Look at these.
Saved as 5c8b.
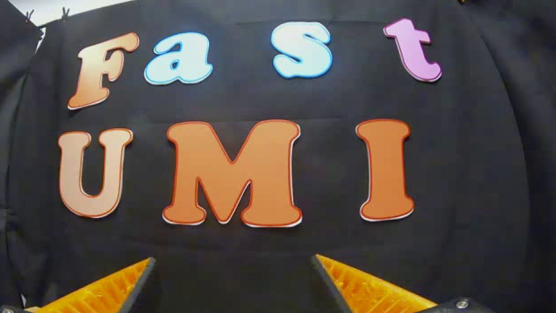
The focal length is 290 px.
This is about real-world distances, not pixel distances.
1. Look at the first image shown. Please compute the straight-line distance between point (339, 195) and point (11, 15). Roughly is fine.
Around 171 centimetres
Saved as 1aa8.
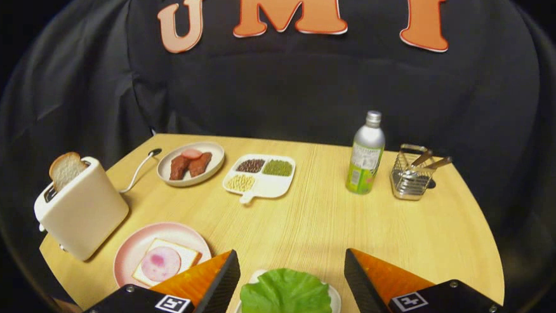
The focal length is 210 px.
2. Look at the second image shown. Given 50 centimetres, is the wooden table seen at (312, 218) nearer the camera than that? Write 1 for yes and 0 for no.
1
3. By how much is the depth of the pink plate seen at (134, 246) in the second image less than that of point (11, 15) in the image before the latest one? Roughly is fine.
52 centimetres
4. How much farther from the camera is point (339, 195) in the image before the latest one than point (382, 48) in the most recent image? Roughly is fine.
29 centimetres
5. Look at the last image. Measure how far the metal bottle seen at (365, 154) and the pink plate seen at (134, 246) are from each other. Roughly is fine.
Around 50 centimetres
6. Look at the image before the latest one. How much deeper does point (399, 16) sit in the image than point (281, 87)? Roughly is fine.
Around 20 centimetres
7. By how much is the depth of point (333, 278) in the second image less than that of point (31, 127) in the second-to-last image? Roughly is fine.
64 centimetres
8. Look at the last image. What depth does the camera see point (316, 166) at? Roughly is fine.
Around 54 centimetres
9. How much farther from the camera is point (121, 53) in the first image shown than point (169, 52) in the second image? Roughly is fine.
22 centimetres
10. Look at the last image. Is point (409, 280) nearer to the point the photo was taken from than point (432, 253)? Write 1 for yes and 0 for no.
1
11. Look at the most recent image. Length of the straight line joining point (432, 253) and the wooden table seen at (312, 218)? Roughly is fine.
Around 26 centimetres
